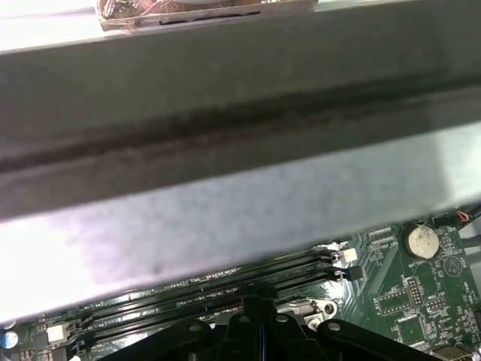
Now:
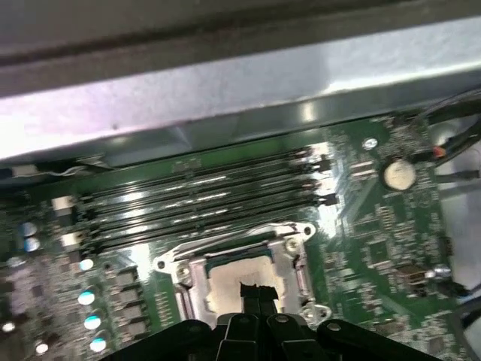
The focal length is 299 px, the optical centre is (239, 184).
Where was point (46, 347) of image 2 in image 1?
out of view
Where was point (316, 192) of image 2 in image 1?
[336, 264]
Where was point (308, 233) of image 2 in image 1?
[330, 312]
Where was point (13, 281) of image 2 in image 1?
out of view
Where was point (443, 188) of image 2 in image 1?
[469, 253]
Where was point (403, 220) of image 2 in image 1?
[433, 292]
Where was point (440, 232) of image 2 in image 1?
[476, 305]
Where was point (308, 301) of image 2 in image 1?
out of view
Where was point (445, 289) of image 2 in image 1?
out of view
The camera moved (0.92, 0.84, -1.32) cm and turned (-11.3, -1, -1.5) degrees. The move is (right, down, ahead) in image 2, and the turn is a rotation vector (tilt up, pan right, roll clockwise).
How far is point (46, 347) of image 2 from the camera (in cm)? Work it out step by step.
Same point in image 1: out of view, so can't triangulate
Depth ≈ 17.0 cm
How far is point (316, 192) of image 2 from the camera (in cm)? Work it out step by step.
Same point in image 1: (336, 264)
Lens distortion: small
Without the rotation = (336, 264) rotated by (11.3, 1, 1.5) degrees = (337, 206)
Shift in x = 337 − 316 = 21 px
Pixels from centre = 337 − 239 = 98 px
Depth = (focal length × move right − pixels from centre × move ahead) / shift = (299 × 0.92 − 98 × (-1.32)) / 21 = (275.08 − (-129.36)) / 21 = 404.44 / 21 = 19.3 cm
